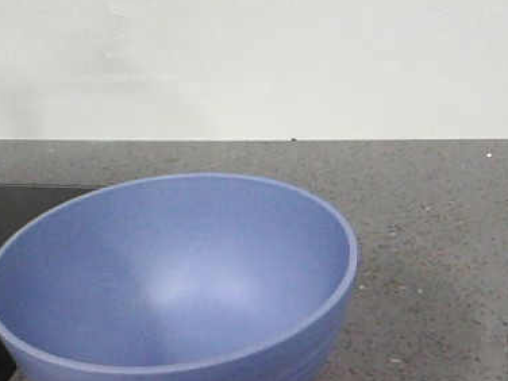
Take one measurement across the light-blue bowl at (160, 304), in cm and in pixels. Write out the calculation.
True size: about 13.0 cm
Opposite edges: (11, 353), (356, 254)
Size in pixels = sqrt((356 - 11)^2 + (353 - 254)^2) = 359 px
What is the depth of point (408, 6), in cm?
47.9
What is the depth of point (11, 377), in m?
0.32
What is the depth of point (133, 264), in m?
0.32
